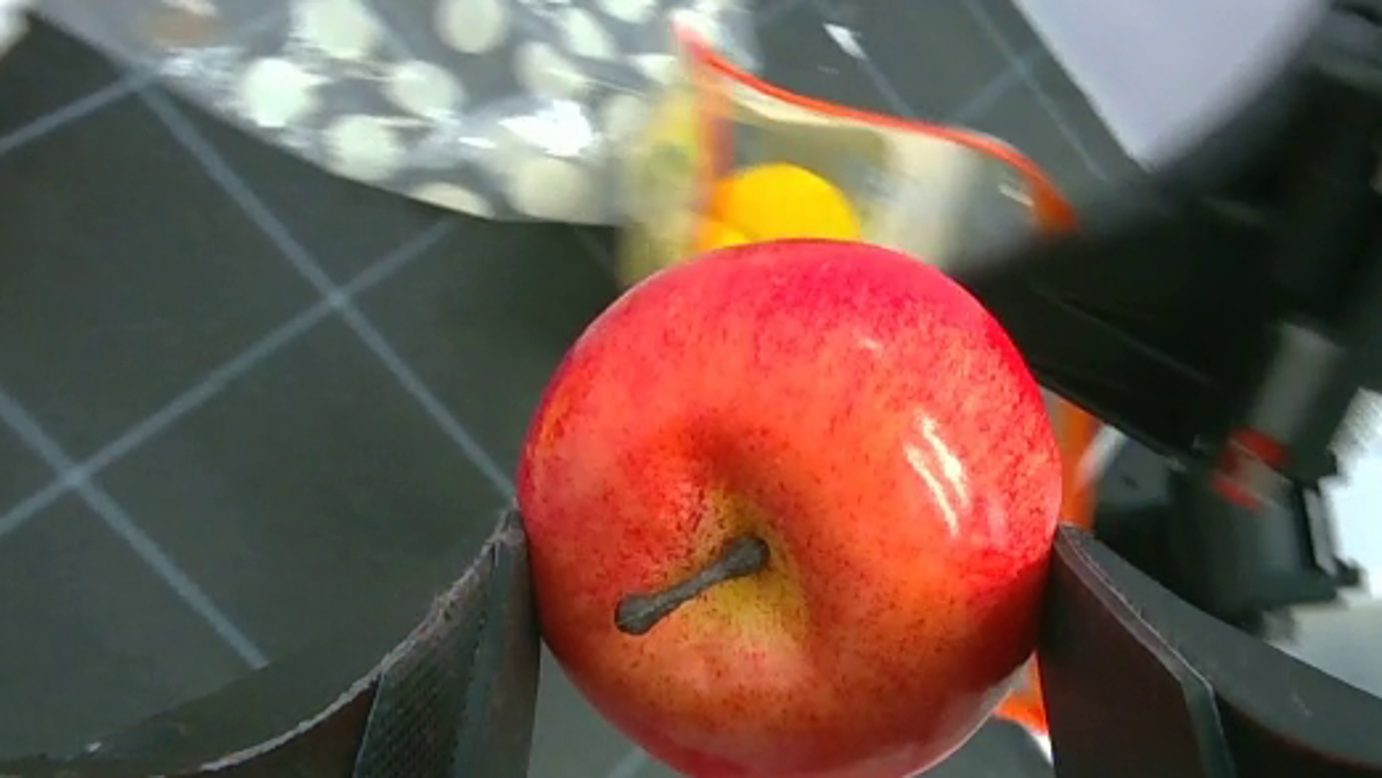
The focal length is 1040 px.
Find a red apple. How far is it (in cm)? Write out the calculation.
Position in the image: (792, 493)
Opposite edges: (522, 521), (1057, 521)
Apparent size = 1057 - 522 = 535 px
Physical size ≈ 6.9 cm
Depth = focal length · physical size / apparent size = 1040 · 6.9 / 535 = 13.4 cm
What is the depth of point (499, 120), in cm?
44.7
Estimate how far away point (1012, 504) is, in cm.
12.7
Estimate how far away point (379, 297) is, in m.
0.417
